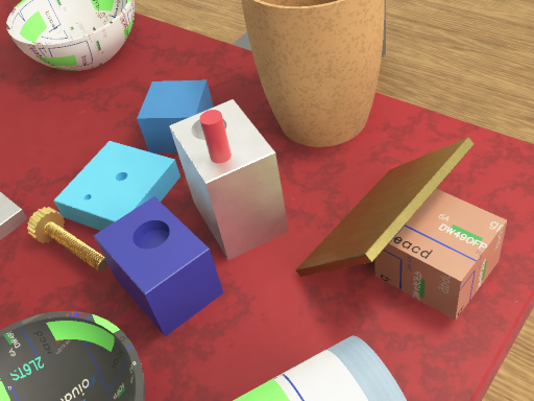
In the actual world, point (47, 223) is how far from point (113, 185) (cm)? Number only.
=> 5
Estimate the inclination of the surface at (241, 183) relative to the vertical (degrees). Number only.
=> 0
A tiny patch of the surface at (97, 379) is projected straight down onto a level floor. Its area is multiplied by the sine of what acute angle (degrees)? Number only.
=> 56
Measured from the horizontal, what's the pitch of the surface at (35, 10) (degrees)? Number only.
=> 75
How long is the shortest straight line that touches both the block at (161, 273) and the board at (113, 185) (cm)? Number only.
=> 2
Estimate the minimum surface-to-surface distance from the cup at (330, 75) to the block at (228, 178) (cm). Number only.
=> 4
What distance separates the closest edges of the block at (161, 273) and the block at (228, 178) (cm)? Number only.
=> 2
